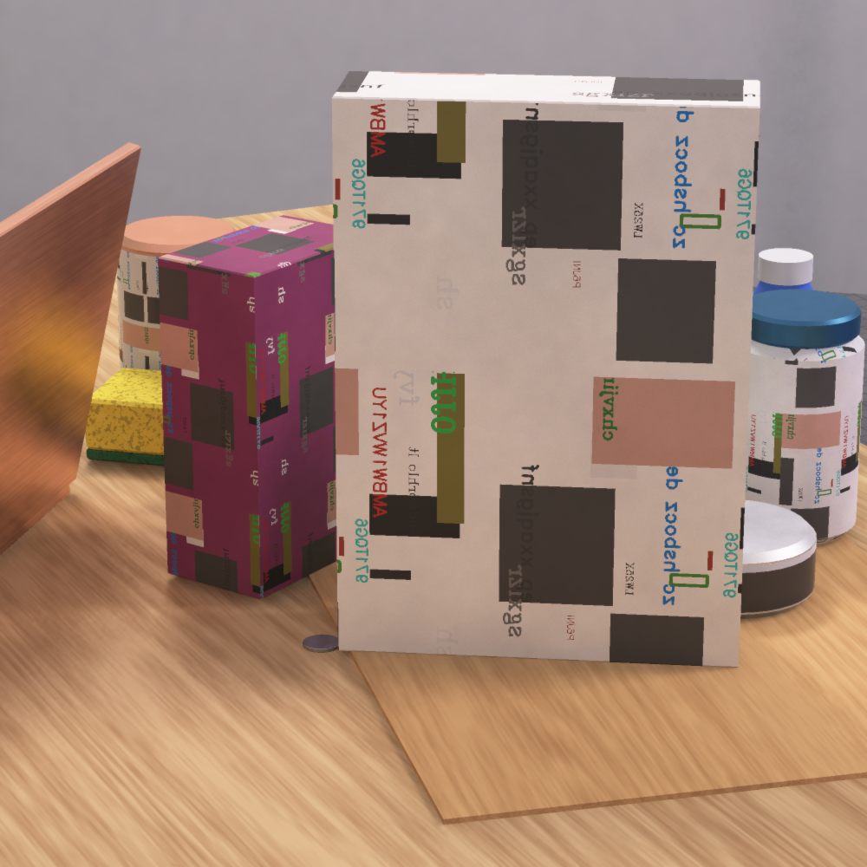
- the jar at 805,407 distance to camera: 150 cm
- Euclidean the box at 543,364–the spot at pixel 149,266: 41 cm
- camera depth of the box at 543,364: 134 cm
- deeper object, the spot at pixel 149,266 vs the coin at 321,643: the spot at pixel 149,266
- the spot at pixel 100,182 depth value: 149 cm
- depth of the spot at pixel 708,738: 131 cm
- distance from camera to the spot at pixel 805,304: 152 cm
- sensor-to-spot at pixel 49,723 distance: 133 cm
